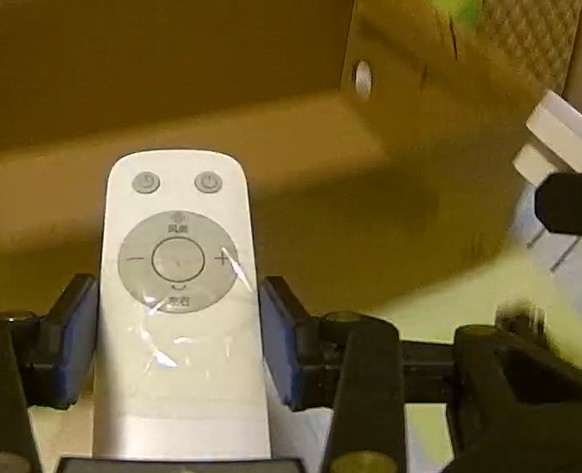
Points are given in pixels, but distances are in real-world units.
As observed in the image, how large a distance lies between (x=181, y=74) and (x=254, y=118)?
77mm

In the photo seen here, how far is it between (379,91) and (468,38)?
11.7 centimetres

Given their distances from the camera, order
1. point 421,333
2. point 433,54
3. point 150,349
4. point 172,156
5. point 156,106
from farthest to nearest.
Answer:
point 156,106 > point 433,54 > point 421,333 > point 172,156 > point 150,349

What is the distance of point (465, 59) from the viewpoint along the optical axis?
37.2 centimetres

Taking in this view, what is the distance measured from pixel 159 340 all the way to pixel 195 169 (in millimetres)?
53

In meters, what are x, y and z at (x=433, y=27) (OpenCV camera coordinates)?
(0.097, -0.133, 0.390)

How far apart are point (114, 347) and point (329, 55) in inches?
15.84

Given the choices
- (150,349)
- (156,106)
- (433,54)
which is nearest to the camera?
(150,349)

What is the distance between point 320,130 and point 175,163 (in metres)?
0.335

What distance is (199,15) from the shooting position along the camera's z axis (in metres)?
0.411

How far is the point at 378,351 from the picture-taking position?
0.097 meters

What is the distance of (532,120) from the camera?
313 millimetres

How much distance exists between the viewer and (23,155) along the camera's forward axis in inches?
16.63

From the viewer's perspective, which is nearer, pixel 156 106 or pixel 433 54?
pixel 433 54

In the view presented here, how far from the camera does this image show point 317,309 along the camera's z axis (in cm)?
33.7

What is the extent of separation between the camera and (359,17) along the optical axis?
460 mm

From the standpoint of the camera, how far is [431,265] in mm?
365

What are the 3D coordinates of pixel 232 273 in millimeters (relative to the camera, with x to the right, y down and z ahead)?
(-14, 9, 153)

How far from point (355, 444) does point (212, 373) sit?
0.071 m

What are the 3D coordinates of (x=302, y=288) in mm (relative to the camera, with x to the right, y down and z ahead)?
(6, 26, 312)

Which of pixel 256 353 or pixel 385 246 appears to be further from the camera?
pixel 385 246

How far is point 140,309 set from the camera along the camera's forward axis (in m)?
0.142

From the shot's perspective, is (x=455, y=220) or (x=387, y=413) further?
(x=455, y=220)
